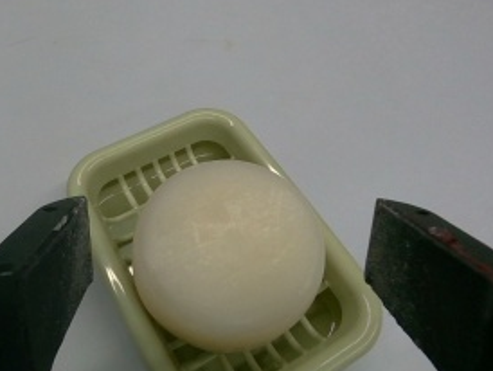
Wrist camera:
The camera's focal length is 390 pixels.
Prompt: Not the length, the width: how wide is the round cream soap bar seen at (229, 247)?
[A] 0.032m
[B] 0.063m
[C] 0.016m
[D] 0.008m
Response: B

